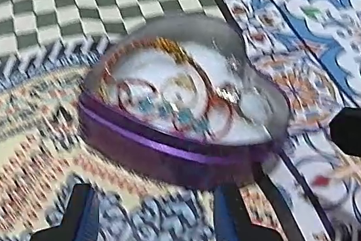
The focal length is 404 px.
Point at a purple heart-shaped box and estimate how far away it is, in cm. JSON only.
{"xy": [180, 153], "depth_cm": 17.2}
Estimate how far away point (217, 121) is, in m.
0.191
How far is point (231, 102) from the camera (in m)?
0.199
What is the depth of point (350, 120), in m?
0.134
